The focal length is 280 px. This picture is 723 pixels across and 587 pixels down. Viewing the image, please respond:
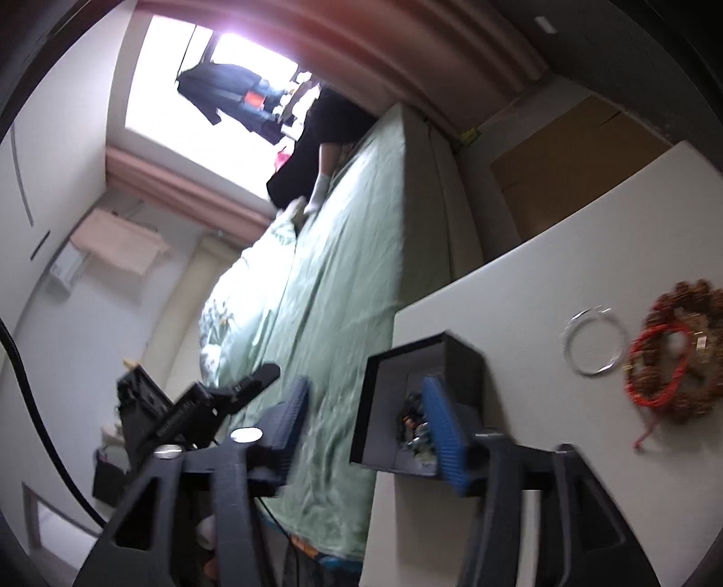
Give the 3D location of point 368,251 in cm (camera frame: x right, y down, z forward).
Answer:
(0.4, -12.3, 57.7)

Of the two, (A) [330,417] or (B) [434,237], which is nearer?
(A) [330,417]

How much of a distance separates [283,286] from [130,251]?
1659 mm

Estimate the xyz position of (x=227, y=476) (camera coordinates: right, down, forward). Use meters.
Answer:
(-0.037, 0.045, 0.058)

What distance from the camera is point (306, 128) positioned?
143.7 cm

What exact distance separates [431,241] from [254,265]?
1.079 m

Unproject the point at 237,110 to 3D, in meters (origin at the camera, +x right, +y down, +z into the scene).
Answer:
(-0.939, -1.456, 1.491)

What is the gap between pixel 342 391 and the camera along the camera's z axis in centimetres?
40.1

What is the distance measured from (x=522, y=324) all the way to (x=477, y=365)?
0.053 m

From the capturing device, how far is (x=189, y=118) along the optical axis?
1572 mm

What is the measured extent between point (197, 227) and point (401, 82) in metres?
2.153

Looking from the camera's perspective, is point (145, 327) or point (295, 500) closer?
point (295, 500)

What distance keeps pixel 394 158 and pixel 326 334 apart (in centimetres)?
56.7

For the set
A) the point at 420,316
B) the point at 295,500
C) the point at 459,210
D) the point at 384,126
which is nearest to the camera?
the point at 420,316

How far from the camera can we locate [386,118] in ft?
3.774

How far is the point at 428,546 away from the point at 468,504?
56mm

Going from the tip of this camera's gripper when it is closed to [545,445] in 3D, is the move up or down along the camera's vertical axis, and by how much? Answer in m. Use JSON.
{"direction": "down", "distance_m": 0.058}

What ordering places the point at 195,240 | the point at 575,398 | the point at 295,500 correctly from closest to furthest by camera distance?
the point at 575,398 < the point at 295,500 < the point at 195,240

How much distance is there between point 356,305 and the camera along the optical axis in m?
0.500

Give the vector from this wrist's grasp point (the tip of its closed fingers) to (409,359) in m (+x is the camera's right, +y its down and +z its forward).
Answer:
(0.039, 0.009, 0.129)

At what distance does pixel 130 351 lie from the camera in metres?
1.646

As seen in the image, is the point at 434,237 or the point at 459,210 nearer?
the point at 434,237

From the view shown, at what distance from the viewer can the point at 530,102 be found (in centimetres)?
92.9

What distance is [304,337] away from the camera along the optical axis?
2.129 feet

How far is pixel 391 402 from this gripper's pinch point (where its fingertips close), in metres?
0.162

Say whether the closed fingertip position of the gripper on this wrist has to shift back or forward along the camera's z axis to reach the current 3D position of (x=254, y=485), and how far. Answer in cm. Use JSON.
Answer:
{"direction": "back", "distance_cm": 6.6}

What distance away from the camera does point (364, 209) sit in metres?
0.732
